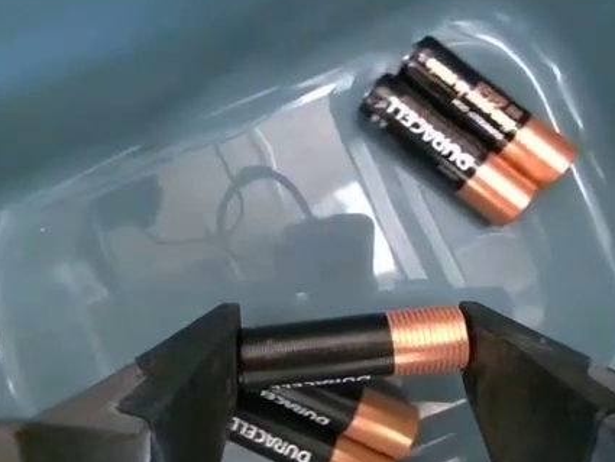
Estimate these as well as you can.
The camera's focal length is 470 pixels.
Measured from the camera, the surface at (361, 115) sits behind the surface at (204, 419) by 49 mm.
Measured point to point, the surface at (536, 449) and the surface at (361, 255) are 63 mm apart.
Of the surface at (358, 241) and the surface at (51, 39), the one with the larger depth is the surface at (358, 241).
The distance between the lens and the surface at (536, 449) is 75 mm.
The scene depth at the surface at (361, 255) is 126 mm.
